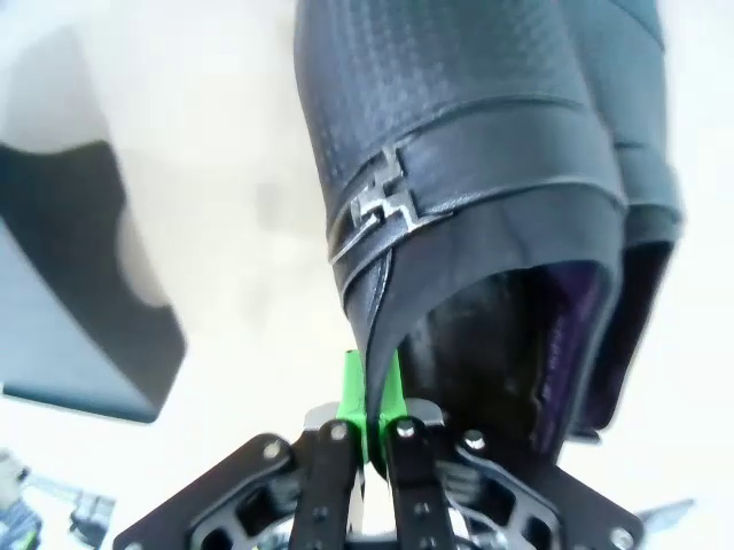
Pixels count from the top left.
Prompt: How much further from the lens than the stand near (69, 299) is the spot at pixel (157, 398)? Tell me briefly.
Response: Something like 73mm.

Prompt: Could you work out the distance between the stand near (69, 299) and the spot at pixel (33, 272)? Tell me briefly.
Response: Estimated: 28mm.

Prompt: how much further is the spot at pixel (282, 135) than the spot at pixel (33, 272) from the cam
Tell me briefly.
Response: By about 54mm.

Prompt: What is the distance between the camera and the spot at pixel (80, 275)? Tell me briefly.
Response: Around 185mm.

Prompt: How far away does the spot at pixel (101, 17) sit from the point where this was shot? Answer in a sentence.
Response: It's about 166mm away.

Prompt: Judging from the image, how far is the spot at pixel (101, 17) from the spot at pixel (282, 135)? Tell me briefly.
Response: Straight line: 138mm.

